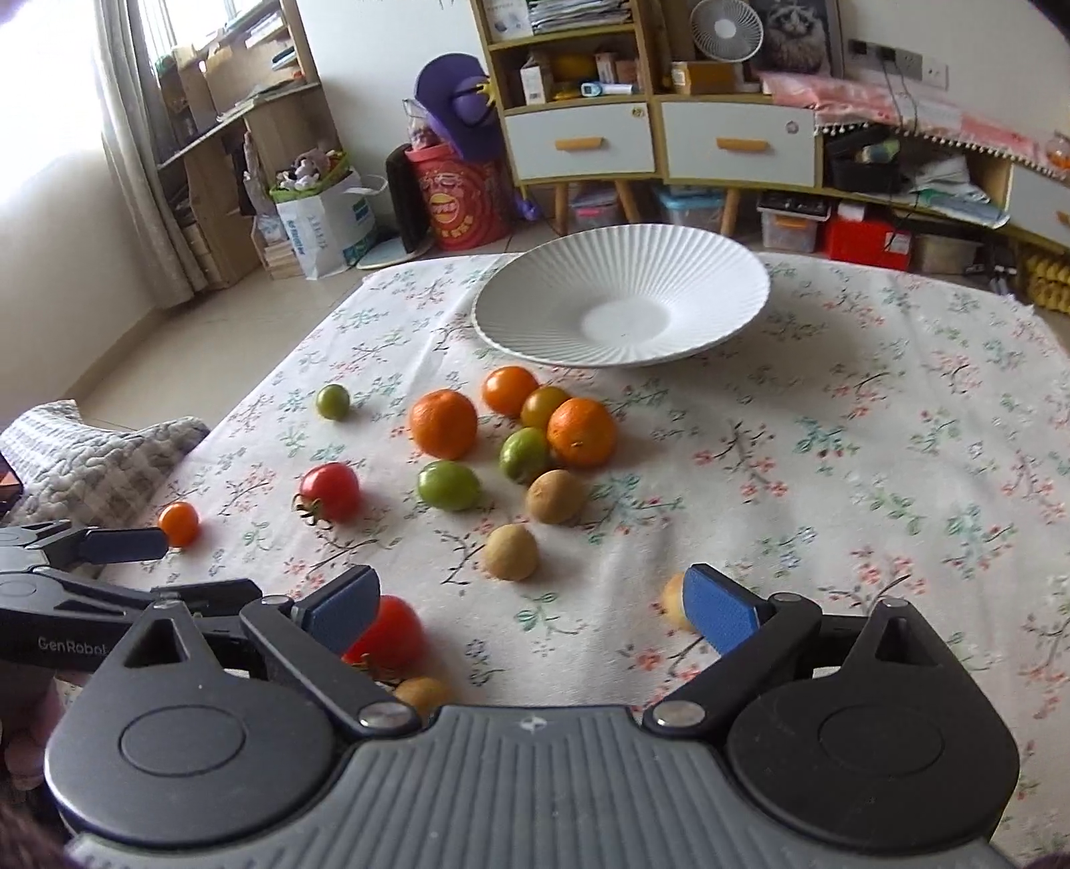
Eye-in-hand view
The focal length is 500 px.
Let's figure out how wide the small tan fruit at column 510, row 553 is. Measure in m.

0.026 metres.

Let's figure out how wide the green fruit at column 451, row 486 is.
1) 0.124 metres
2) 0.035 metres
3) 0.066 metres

2

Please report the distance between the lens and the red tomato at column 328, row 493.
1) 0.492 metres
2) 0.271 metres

2

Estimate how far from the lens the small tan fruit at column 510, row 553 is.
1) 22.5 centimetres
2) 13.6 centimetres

1

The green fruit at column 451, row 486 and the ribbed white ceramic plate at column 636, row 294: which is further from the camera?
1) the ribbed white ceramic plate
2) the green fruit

1

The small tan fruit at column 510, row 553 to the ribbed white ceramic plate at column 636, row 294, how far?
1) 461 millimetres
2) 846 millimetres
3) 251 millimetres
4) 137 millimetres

3

